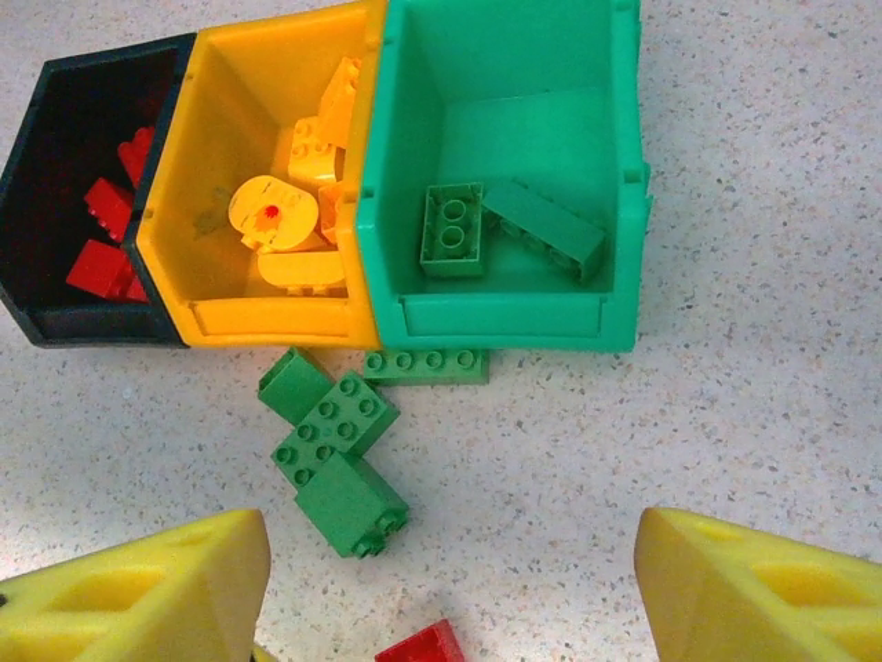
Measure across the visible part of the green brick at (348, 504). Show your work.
Actual size ~ 4.7 cm
Endpoints: (318, 474), (385, 541)
Size in pixels = sqrt((385 - 318)**2 + (541 - 474)**2) = 95 px
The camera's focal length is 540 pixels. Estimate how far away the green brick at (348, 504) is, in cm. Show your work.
Depth = focal length * actual size / size in pixels = 540 * 4.7 / 95 = 26.7 cm
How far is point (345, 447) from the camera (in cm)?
27.4
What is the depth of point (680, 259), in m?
0.276
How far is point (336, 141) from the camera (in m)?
0.329
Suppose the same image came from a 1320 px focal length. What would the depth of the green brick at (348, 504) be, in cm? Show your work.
Depth = focal length * actual size / size in pixels = 1320 * 4.7 / 95 = 65.3 cm
